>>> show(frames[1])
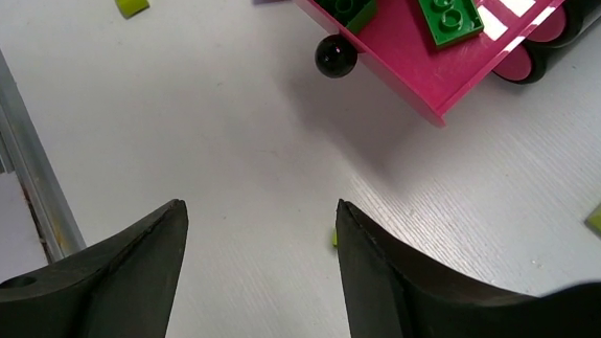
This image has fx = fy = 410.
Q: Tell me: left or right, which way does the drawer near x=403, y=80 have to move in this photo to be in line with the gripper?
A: left
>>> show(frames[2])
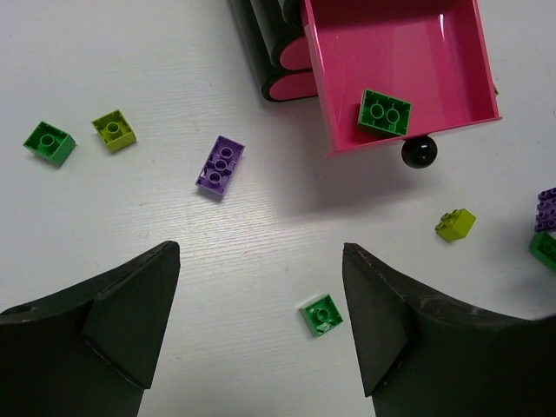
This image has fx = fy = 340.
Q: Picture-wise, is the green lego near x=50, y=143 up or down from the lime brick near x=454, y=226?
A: up
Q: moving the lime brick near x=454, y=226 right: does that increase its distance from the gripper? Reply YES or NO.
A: YES
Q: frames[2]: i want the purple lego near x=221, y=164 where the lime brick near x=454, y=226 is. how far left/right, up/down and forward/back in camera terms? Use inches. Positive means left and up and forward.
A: [-10.6, -2.7, 0.6]
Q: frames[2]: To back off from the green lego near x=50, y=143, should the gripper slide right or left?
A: right
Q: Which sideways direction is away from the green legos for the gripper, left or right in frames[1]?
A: left
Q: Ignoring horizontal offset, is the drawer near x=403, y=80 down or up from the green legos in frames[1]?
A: down
